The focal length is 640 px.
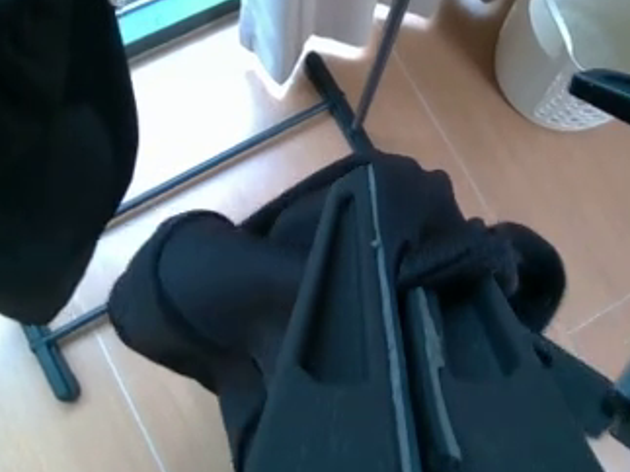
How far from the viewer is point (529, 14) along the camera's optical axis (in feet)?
3.96

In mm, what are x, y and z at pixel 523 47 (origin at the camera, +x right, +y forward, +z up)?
(425, 1263, 382)

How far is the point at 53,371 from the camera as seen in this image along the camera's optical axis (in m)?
1.25

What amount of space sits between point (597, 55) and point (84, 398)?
52.85 inches

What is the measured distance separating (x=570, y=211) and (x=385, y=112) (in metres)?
0.47

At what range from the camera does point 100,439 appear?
49.39 inches

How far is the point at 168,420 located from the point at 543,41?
40.43 inches

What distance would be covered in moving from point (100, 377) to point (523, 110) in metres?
1.05

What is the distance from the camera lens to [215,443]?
125.9cm

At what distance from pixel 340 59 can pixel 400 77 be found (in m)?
0.14

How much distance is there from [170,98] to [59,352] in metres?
0.57

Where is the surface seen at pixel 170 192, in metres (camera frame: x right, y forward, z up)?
(-0.296, 1.337, 0.093)

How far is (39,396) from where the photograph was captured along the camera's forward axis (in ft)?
4.15

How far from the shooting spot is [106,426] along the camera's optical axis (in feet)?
4.13

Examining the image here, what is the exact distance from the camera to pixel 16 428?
1252mm

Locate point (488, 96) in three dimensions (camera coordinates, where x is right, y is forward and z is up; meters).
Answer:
(0.399, 1.433, 0.319)

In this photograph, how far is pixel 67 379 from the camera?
1253 millimetres

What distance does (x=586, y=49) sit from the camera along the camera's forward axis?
1.45 m
